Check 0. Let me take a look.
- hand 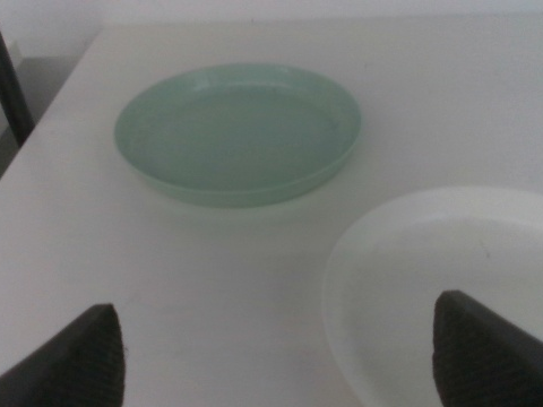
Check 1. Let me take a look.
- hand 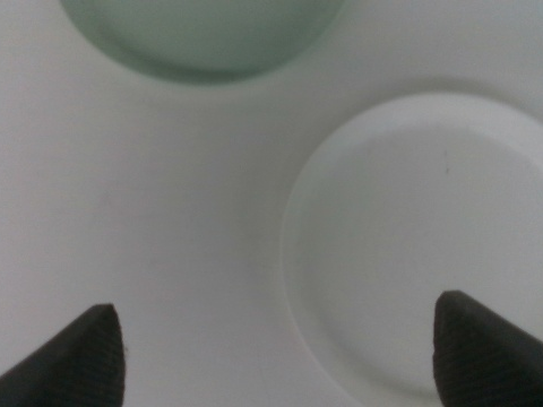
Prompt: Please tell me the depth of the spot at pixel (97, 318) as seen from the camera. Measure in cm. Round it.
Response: ~11 centimetres

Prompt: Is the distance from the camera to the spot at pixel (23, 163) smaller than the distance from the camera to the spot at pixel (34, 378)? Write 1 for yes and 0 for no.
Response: 0

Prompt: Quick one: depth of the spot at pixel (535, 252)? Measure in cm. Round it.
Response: ~30 centimetres

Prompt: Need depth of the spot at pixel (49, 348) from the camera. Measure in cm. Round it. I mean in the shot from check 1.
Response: ~9 centimetres

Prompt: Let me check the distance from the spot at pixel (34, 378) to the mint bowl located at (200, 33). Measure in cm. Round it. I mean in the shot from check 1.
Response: ~28 centimetres

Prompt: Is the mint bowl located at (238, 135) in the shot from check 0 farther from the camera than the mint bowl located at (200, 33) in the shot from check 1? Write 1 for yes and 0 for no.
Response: 1

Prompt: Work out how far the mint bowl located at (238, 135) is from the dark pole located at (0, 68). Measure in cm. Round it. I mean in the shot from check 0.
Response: ~19 centimetres

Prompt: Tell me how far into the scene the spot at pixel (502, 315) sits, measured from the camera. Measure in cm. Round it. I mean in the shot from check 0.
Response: ~27 centimetres

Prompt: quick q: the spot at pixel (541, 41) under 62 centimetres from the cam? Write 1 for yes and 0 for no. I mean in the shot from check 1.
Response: 1

